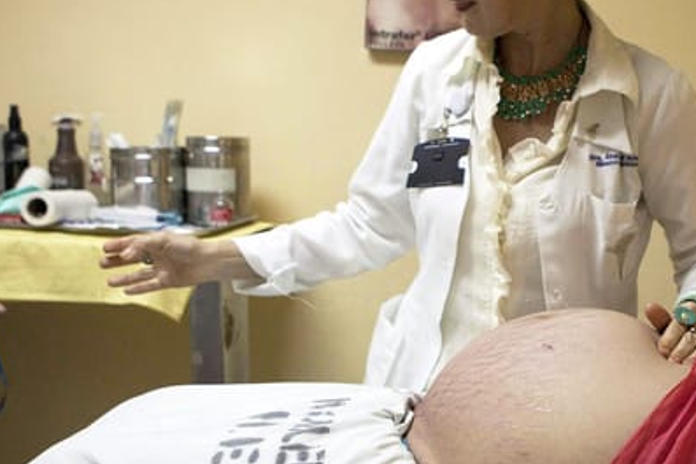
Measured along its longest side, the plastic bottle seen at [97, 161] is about 0.2 meters.
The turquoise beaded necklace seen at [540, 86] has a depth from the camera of 2.1 meters.
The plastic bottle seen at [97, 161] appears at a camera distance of 2.9 meters.
